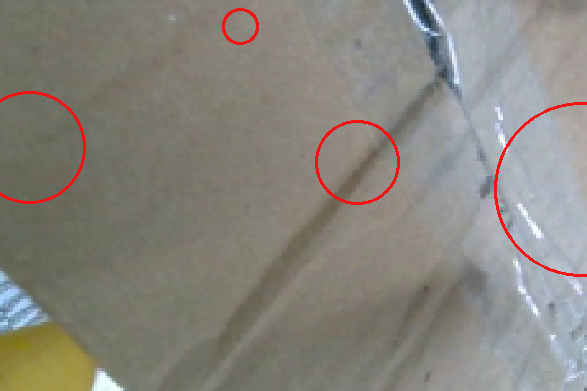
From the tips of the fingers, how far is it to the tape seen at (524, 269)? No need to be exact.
Approximately 4 cm.
